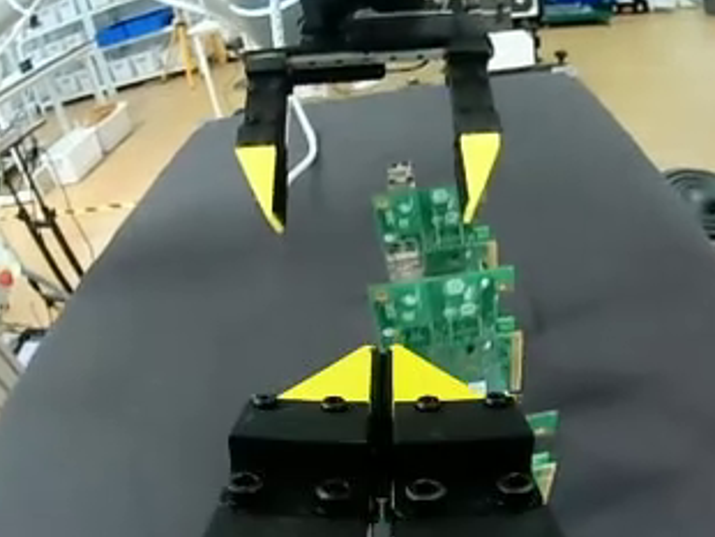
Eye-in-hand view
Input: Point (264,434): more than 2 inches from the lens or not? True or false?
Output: true
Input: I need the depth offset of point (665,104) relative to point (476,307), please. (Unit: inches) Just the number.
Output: 70.0
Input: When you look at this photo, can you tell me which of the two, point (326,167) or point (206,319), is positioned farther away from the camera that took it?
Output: point (326,167)
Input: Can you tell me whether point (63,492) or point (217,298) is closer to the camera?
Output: point (63,492)
